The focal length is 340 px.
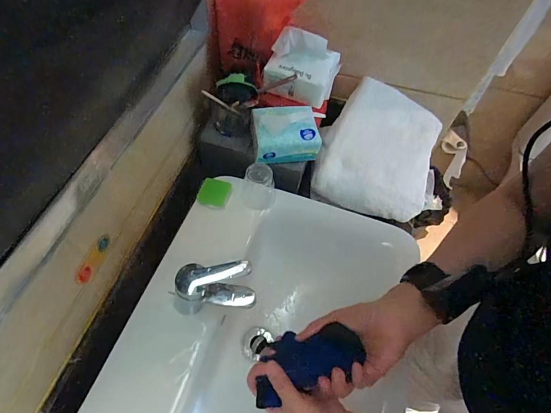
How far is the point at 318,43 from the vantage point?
62.7cm

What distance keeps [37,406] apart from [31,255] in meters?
0.258

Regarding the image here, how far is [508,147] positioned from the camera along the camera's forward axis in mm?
1376

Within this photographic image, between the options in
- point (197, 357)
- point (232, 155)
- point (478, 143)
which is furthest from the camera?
point (478, 143)

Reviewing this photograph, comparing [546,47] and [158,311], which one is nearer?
[158,311]

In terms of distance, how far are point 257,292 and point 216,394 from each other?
18.9 cm

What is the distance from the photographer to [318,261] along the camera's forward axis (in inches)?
25.93

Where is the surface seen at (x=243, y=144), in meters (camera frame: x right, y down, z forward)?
(-0.067, -0.131, 0.709)

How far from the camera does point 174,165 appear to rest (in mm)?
690

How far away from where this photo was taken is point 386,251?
25.73 inches

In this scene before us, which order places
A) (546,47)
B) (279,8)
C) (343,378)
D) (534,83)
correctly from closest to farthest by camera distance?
(343,378)
(279,8)
(546,47)
(534,83)

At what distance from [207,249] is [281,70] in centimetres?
36.7

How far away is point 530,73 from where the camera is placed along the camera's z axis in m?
1.165

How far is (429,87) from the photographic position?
2.460ft

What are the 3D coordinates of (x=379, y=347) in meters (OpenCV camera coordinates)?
(0.115, 0.157, 0.377)

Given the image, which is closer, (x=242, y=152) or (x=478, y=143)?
(x=242, y=152)

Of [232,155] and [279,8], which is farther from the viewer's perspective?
[232,155]

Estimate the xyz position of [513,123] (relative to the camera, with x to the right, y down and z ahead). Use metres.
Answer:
(0.902, -0.314, 1.318)

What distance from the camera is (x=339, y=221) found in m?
0.658

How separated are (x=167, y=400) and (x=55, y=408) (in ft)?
0.537

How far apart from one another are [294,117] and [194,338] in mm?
419

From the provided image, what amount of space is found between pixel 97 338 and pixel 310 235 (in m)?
0.406

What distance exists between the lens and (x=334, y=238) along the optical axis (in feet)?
2.155
